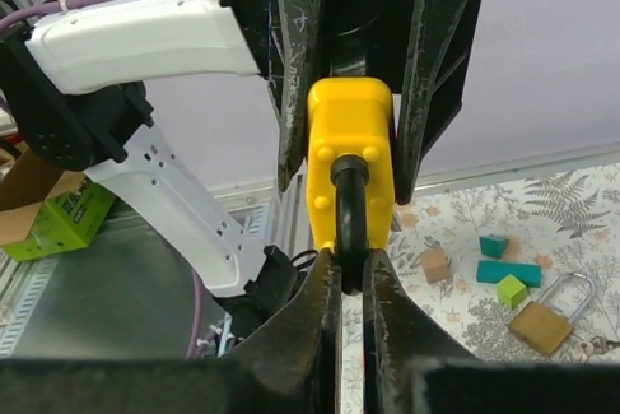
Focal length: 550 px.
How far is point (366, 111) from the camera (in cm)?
15.9
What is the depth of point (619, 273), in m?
0.65
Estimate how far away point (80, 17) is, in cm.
38.0
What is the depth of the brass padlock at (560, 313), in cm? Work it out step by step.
Actual span ≈ 5.2 cm
Opposite edges: (541, 294), (572, 325)
Span in the image = sqrt((572 - 541)^2 + (325 - 294)^2) = 44 px
Depth = focal length * actual span / span in the image = 550 * 5.2 / 44 = 65.0 cm
